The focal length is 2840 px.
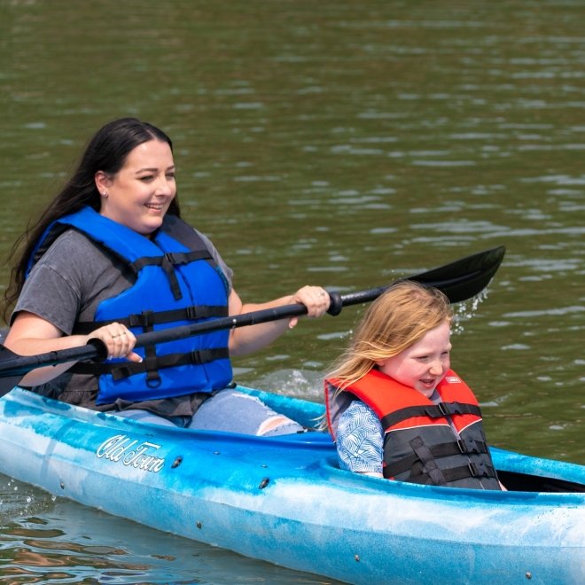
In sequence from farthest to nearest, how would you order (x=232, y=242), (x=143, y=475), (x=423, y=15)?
(x=423, y=15), (x=232, y=242), (x=143, y=475)

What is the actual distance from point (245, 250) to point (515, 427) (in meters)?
5.47

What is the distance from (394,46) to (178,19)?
493cm

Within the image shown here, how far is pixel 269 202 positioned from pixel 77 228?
30.6 feet

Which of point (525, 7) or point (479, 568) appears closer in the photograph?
point (479, 568)

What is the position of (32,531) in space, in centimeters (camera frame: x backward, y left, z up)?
(-1082, 99, -91)

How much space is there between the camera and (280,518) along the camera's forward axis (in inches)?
384

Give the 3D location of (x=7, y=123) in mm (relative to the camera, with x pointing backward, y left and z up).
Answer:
(-25125, 2522, 1494)

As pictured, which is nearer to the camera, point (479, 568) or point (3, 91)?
point (479, 568)

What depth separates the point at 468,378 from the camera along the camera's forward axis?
14086mm

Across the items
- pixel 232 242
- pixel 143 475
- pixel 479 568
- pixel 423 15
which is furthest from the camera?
pixel 423 15

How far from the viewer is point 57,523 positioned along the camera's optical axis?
36.1 ft

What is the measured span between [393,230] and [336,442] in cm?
954

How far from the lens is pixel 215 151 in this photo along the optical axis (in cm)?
2334

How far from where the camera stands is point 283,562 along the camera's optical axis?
987 cm

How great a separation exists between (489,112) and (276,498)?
16699 millimetres

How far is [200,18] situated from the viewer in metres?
38.0

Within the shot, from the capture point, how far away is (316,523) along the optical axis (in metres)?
9.55

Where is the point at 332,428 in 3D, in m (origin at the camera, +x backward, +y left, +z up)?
(-9.57, -0.14, -0.46)

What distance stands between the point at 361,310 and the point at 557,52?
16.0m

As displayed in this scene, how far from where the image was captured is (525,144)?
23.8 m

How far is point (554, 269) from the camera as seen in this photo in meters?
17.3

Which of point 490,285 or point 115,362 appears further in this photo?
point 490,285
